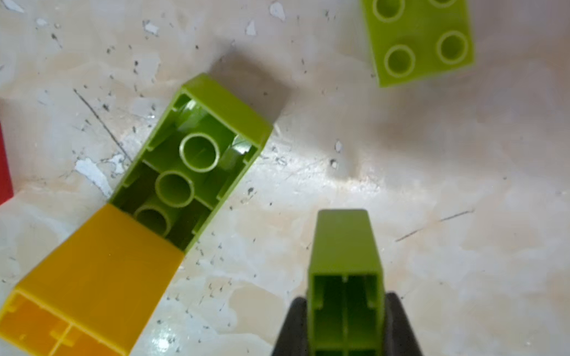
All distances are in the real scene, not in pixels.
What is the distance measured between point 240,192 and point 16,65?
9.4cm

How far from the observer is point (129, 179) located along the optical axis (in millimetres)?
136

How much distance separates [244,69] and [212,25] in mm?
18

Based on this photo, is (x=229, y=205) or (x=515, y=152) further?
(x=229, y=205)

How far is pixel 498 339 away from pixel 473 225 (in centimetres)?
5.8

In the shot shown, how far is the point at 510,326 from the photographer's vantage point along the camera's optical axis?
0.548 feet

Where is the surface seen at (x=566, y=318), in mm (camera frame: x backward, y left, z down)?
(-161, -127, 59)

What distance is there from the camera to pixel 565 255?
0.15 m

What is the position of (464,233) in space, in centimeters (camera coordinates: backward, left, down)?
(-15.1, -7.5, 2.1)

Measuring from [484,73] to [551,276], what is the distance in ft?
0.30

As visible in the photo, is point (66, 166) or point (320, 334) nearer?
point (320, 334)

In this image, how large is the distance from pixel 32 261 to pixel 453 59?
0.628ft

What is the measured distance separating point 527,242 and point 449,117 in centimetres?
6.4

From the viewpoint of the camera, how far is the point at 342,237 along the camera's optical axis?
9.8cm

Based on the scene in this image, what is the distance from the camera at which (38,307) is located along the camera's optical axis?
0.365ft

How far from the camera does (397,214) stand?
152mm

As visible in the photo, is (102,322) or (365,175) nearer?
(102,322)

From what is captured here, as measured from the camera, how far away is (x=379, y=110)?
134mm

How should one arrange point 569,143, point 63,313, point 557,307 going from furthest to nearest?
point 557,307 > point 569,143 > point 63,313

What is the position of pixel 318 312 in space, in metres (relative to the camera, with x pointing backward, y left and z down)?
(-0.085, -0.008, 0.026)

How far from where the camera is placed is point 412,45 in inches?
4.11

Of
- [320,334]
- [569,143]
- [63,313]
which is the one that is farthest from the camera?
[569,143]

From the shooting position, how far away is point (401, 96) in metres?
0.13
